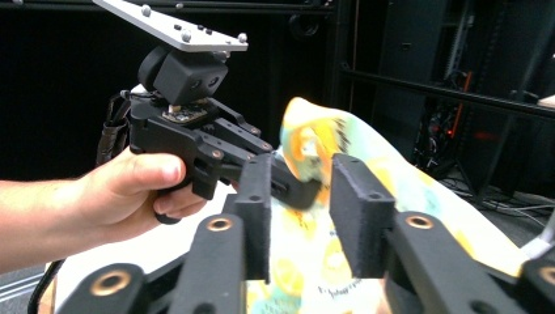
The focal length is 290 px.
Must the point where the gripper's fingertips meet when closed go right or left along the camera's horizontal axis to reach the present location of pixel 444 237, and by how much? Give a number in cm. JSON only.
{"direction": "right", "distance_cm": 2.8}

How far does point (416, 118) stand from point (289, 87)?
2.287ft

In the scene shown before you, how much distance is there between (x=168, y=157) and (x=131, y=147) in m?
0.033

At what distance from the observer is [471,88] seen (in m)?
1.743

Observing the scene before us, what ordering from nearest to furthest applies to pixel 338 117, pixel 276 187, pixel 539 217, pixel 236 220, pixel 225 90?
pixel 236 220 < pixel 338 117 < pixel 276 187 < pixel 225 90 < pixel 539 217

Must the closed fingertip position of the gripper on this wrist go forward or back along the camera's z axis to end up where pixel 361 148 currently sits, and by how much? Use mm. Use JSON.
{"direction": "forward", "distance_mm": 34}

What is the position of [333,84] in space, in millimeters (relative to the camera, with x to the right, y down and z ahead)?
(292, -376, 1478)

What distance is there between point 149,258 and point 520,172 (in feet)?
6.709

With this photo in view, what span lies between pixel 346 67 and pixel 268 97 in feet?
1.407

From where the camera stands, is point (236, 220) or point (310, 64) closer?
point (236, 220)

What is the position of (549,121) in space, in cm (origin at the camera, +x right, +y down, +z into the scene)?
(80.9, -10.6, 84.1)

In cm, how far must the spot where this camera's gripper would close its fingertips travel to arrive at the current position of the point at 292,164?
5.7

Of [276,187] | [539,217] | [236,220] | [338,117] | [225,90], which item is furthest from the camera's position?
[539,217]

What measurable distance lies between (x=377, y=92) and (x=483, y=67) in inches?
26.67

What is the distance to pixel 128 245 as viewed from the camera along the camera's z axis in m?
0.433

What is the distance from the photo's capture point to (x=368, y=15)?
141.8cm

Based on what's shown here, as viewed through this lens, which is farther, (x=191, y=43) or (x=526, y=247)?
(x=526, y=247)

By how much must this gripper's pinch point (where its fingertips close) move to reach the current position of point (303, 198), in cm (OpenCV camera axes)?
(0.7, 1.9, 6.3)

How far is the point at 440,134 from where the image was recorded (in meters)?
1.810

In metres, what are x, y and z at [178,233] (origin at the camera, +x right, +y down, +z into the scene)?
(-0.159, 0.124, 0.458)

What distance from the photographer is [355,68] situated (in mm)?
1509

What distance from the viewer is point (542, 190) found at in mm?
1647

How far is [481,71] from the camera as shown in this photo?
5.530 feet

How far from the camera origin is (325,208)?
0.172 meters

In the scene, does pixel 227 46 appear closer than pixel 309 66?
Yes

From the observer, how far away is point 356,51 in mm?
1474
